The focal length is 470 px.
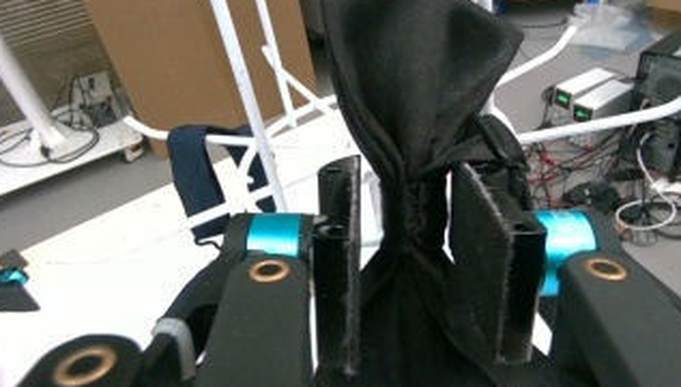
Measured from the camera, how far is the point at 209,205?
19.3 cm

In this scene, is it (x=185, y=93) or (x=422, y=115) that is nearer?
(x=422, y=115)

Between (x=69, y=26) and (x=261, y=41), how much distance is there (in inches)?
42.75

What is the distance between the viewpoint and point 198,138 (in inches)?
7.53

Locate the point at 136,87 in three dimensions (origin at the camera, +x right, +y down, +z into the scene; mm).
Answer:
(-770, -403, 1779)

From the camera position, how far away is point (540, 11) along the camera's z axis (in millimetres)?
2478

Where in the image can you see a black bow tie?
[417,115]

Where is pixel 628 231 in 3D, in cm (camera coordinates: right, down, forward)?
(75.9, 9.9, 120.0)

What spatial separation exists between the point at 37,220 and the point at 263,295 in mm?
2044

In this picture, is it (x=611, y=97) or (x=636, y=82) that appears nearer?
(x=636, y=82)

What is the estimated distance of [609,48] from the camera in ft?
6.74

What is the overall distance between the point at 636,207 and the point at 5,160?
2.35 meters

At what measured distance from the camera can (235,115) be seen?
2.02 m

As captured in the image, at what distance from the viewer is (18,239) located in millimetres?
1702

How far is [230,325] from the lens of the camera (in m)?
0.06

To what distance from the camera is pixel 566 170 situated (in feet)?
4.72

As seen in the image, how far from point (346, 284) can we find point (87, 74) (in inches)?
106.22

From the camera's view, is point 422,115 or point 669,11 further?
point 669,11
